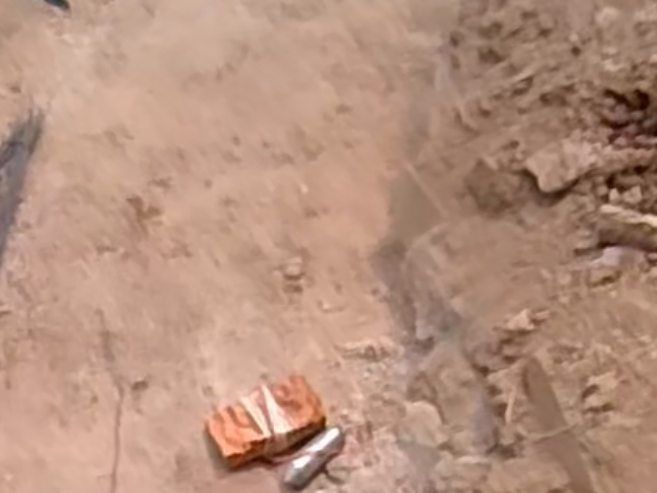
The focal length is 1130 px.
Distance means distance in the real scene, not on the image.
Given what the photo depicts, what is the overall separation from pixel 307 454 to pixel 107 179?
1.472ft

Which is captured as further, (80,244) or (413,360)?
(80,244)

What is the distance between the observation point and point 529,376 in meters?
0.96

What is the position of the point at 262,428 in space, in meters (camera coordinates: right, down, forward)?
(-0.061, 0.168, 1.038)

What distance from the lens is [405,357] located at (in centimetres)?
113.0

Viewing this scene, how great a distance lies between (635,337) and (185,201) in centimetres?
56.4

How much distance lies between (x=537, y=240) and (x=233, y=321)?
320 millimetres

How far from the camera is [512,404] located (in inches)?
37.57

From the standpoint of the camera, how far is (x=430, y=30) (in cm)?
161.0

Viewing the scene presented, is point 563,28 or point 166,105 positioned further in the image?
point 166,105

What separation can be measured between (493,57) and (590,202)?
258mm

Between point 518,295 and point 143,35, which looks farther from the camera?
point 143,35

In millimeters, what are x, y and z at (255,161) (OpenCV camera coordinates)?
(-88, -101, 1361)

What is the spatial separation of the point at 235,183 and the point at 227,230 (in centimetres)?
8.7

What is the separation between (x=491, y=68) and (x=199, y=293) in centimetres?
39.1

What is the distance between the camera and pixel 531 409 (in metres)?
0.94

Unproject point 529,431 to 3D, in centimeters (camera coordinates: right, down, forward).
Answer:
(16.6, 15.2, 93.6)

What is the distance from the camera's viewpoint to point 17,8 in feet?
5.11

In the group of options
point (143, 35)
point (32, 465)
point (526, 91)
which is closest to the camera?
point (32, 465)

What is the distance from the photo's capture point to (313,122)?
143.8 cm

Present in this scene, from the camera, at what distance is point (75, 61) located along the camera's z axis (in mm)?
1491

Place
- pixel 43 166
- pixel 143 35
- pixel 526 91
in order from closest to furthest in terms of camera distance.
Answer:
pixel 526 91 → pixel 43 166 → pixel 143 35

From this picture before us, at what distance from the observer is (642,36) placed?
1.16 meters
